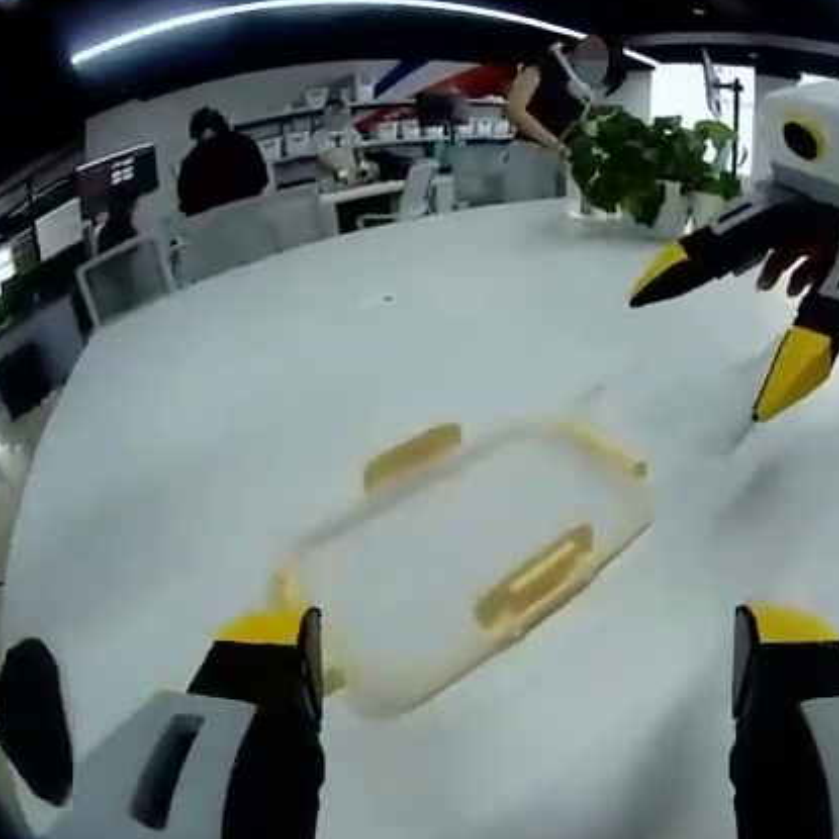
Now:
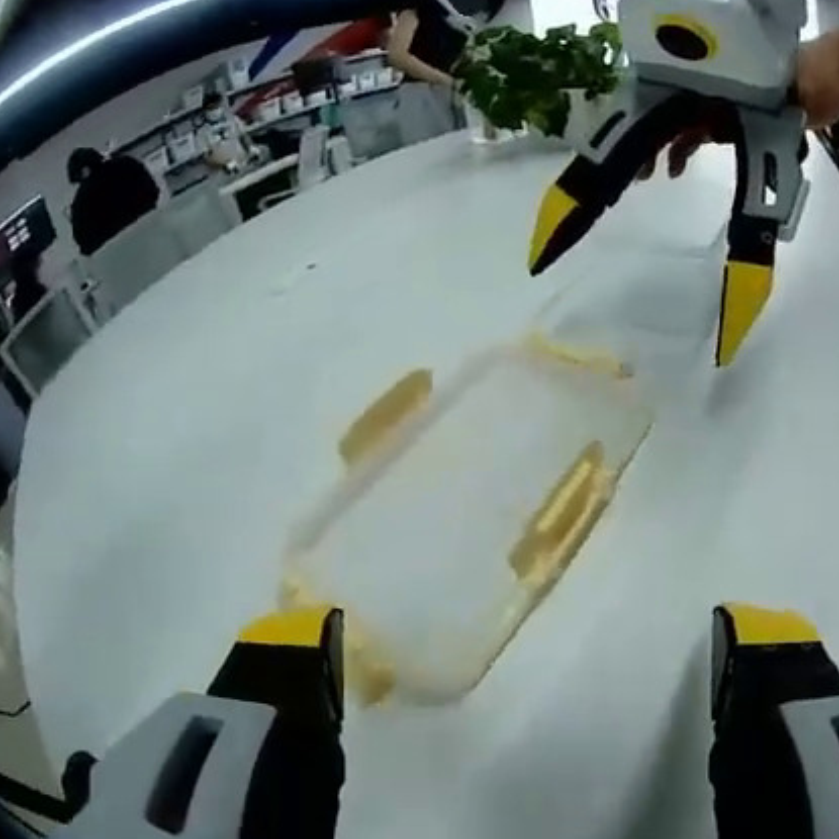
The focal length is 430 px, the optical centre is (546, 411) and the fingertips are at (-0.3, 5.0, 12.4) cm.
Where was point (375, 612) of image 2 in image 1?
[346, 621]
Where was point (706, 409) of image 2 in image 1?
[710, 519]
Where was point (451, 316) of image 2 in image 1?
[499, 380]
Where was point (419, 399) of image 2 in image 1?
[445, 448]
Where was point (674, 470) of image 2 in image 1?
[662, 565]
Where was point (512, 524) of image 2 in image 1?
[489, 577]
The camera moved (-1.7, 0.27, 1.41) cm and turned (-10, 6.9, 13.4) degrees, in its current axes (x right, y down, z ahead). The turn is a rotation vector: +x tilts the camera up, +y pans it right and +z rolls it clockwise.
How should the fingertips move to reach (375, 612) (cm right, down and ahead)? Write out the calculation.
Match in image 1: (346, 621)
Lens distortion: noticeable, but triangulation still works here
Without the rotation = (346, 621) rotated by (10, -6.9, -13.4) degrees = (344, 588)
Shift in x = 344 - 375 = -31 px
Pixels from centre = 344 - 546 = -202 px
Depth = (focal length · move right - pixels from centre · move ahead) / shift = (430 · (-1.7) - (-202) · 1.41) / (-31) = (-731 - (-284.82)) / (-31) = -446.18 / (-31) = 14.4 cm
Right of the camera ≈ -6.6 cm
Down from the camera ≈ 7.8 cm
Offset = (right, down, depth) - fingertips = (-6.6, 7.8, 14.4) - (-0.3, 5.0, 12.4) = (-6.3, 2.8, 2.0) cm
Would closing now pinch that exact spot? no
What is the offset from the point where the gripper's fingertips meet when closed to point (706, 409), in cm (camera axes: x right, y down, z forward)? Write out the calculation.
Match in image 1: (710, 519)
Lens distortion: too large to triangulate
Depth by eye ≈ 21.0 cm
Right of the camera ≈ 8.2 cm
Down from the camera ≈ -0.1 cm
Offset = (right, down, depth) - fingertips = (8.2, -0.1, 21.0) - (-0.3, 5.0, 12.4) = (8.5, -5.1, 8.6) cm
Would closing now pinch that exact spot? no
